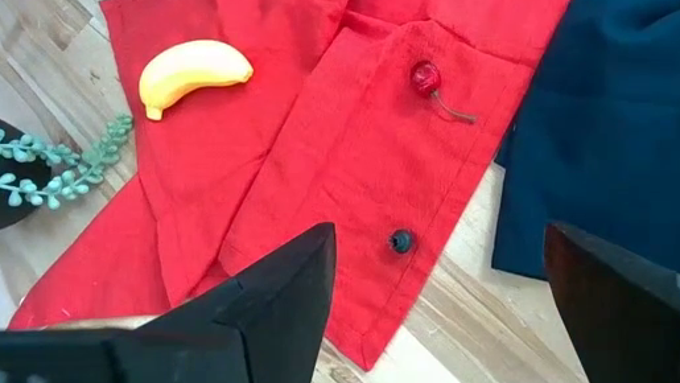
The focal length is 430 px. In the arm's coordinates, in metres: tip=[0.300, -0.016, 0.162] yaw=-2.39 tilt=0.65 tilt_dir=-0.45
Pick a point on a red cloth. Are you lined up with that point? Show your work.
Red cloth: pixel (369, 126)
Where the gripper would land if lowered straight down: (492, 256)
Error right in the picture ≈ -0.079 m
Error up in the picture ≈ 0.089 m
Picture right, in the arm's axes = (cos(yaw), sin(yaw)) = (cos(-2.39), sin(-2.39)) = (-0.731, -0.683)
Picture up, in the arm's axes = (-sin(yaw), cos(yaw)) = (0.683, -0.731)
Move = error right × picture right + error up × picture up = -0.079 × (-0.731, -0.683) + 0.089 × (0.683, -0.731) = (0.119, -0.011) m
Goal = tip + move = (0.300, -0.016) + (0.119, -0.011) = (0.419, -0.027) m
Length of the move = √(0.119² + (-0.011)²) = 0.120 m
Lined up (within 0.02 m)? 0.120 ≥ 0.02, so no
